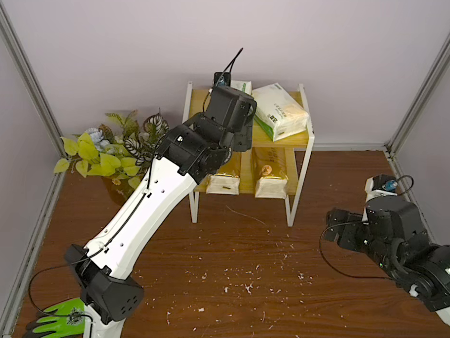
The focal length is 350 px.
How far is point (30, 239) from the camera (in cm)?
106.7
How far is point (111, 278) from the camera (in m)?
0.462
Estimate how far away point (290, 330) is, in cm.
84.2
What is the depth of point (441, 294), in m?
0.449
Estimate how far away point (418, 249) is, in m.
0.501
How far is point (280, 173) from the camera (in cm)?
83.6
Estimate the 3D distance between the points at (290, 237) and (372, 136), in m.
0.506
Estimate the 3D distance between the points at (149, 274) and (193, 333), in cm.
19.6
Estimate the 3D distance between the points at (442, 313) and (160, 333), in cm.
61.3
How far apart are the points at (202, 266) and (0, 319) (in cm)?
55.0
